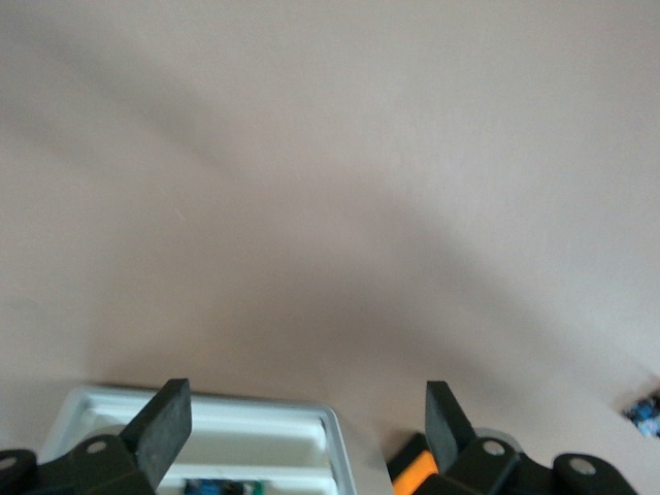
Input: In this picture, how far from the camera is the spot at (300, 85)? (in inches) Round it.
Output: Approx. 13 in.
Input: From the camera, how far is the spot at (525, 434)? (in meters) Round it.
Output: Approx. 0.59 m.
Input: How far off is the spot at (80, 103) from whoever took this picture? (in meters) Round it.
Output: Approx. 0.30 m.
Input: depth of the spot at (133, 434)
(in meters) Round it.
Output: Approx. 0.11 m.
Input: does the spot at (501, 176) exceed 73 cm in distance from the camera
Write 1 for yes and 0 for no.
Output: 0
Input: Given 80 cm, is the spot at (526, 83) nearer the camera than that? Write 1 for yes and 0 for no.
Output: 1
